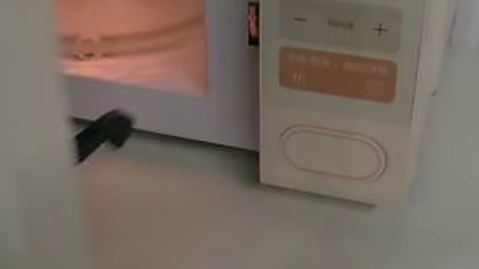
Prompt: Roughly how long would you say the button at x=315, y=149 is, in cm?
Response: About 5.6 cm.

